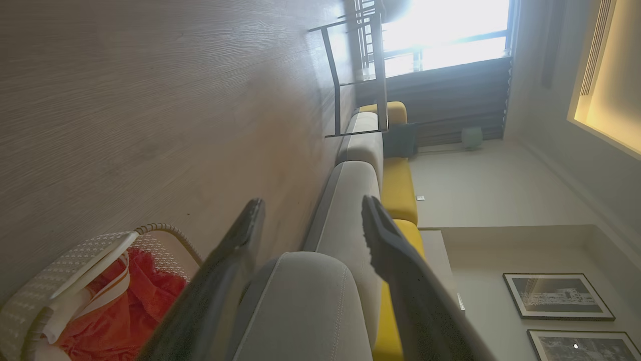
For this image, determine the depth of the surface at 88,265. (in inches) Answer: It's 10.4 inches away.
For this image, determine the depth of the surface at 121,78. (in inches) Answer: It's 18.4 inches away.
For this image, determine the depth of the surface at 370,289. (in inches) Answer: It's 40.9 inches away.
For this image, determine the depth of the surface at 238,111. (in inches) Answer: It's 32.9 inches away.
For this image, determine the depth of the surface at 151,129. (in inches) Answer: It's 20.5 inches away.
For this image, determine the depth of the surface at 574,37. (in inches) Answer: It's 95.1 inches away.
